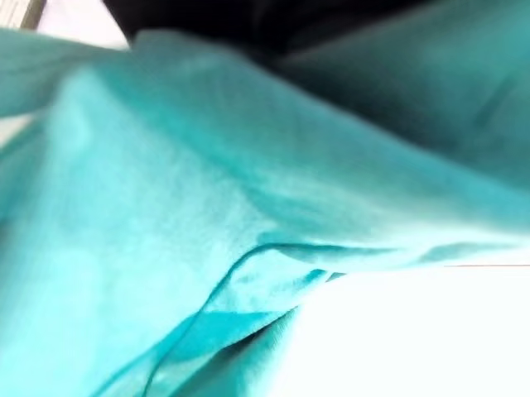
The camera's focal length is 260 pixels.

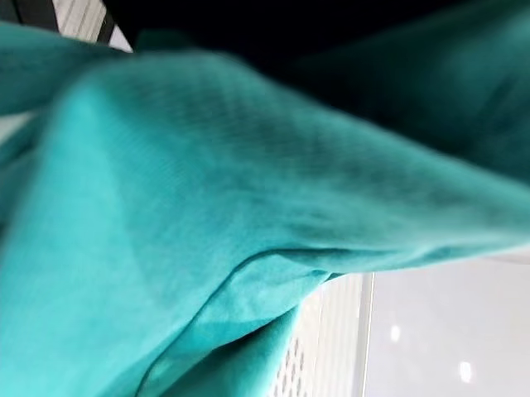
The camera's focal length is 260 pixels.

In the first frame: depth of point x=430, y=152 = 0.066m.
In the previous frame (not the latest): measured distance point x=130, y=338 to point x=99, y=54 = 0.087m.
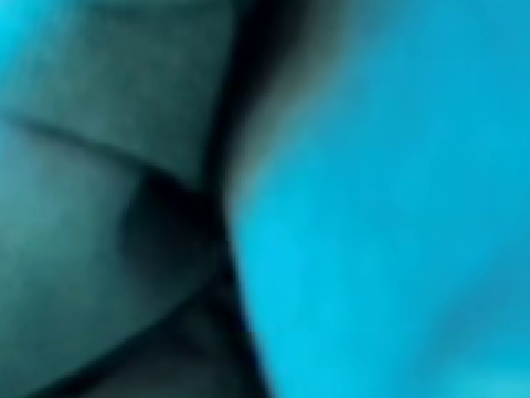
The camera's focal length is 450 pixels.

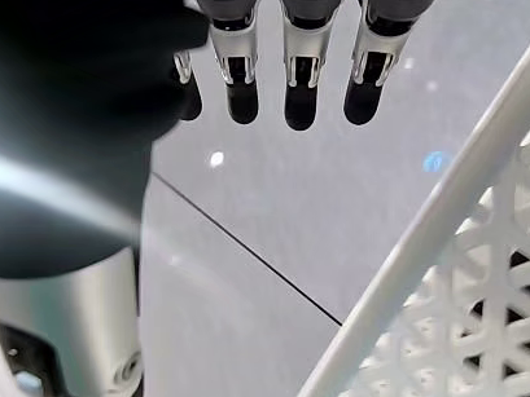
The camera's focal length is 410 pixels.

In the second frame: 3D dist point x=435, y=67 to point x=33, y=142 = 0.083m.
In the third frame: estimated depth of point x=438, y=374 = 0.064m.
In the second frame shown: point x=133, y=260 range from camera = 0.058m.
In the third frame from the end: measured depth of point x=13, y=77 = 0.055m.
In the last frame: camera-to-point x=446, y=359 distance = 0.177m.
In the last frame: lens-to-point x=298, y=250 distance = 0.761m.
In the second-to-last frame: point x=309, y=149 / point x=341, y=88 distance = 0.010m.
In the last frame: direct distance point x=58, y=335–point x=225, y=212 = 0.750m.
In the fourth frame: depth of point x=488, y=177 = 0.150m.
